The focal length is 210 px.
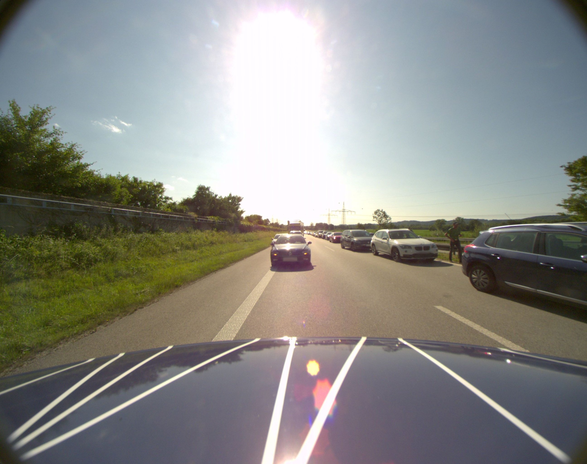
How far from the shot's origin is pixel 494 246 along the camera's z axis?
4618 mm

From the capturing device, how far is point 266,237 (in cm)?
4329

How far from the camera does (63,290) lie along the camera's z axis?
5.65 m

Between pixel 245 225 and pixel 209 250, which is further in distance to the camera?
pixel 245 225

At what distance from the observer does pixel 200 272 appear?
27.6ft

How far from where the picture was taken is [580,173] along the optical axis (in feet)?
56.8

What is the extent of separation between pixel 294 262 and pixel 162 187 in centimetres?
1206

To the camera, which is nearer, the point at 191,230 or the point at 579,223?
the point at 191,230

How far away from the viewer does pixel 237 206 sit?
31121 millimetres

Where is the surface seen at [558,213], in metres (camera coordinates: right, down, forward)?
(24.04, -1.87, 18.77)

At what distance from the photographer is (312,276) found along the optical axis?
7714 mm

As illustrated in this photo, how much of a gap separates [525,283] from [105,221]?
14077 mm

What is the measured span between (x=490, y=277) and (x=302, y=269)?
20.0ft

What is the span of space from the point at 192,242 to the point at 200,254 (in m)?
1.50

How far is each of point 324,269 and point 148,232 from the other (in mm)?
10436

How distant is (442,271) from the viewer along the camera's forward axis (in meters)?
7.94

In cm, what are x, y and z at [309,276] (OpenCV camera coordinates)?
(53, 156, 753)

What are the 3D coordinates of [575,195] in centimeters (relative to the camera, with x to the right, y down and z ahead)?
(2576, -354, 1890)

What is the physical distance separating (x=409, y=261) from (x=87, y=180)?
14600 mm

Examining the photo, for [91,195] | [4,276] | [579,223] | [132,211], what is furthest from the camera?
[579,223]

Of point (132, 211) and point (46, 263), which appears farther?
point (132, 211)

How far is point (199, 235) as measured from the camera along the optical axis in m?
16.4

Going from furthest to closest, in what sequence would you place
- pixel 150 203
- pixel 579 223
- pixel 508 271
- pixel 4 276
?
1. pixel 579 223
2. pixel 150 203
3. pixel 4 276
4. pixel 508 271
